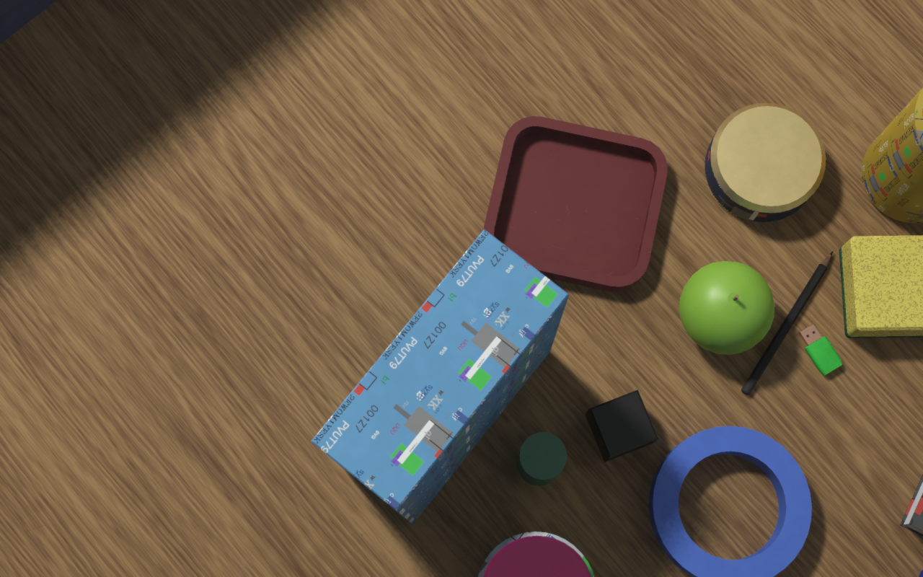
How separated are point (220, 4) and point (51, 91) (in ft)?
0.482

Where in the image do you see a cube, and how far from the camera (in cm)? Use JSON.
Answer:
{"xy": [621, 425], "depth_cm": 96.2}

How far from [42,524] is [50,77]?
13.49 inches

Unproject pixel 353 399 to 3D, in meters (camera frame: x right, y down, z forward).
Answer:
(-0.063, 0.065, 0.796)

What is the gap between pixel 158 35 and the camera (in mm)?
1066

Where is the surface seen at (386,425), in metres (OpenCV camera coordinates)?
(-0.043, 0.080, 0.792)

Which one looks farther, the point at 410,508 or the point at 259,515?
the point at 259,515

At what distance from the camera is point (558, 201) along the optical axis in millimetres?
1032

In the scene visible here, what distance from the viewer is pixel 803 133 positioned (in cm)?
100.8

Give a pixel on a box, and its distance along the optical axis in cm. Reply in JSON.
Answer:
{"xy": [445, 377], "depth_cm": 79.8}

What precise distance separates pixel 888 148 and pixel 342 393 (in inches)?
16.90

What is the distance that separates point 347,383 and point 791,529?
0.335 m

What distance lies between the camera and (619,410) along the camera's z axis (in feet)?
3.164

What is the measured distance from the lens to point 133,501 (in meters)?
0.992

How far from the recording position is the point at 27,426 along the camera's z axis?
1.004 meters

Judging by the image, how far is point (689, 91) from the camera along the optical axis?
3.453 feet

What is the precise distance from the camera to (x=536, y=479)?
3.077 feet

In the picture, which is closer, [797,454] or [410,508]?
[410,508]

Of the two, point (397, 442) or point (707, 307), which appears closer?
point (397, 442)
